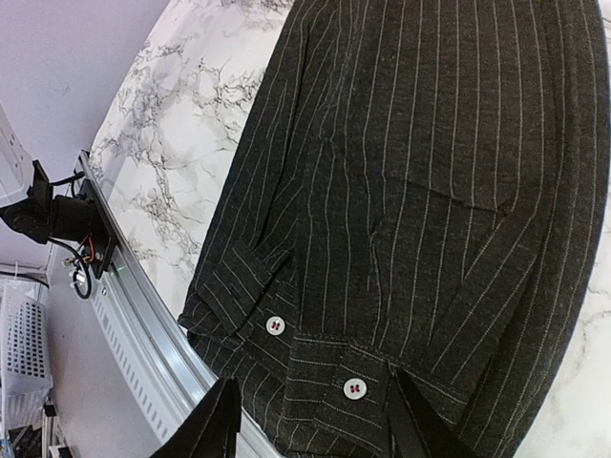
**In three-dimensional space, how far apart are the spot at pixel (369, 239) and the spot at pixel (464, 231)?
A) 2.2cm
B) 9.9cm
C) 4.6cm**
C)

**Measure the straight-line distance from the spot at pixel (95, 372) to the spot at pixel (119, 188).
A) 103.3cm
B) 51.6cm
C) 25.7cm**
C)

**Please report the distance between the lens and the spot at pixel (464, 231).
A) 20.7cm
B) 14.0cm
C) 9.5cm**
B)

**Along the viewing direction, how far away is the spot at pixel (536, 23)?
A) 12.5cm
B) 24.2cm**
A)

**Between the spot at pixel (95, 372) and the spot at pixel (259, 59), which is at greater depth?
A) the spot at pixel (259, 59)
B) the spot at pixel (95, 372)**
B)

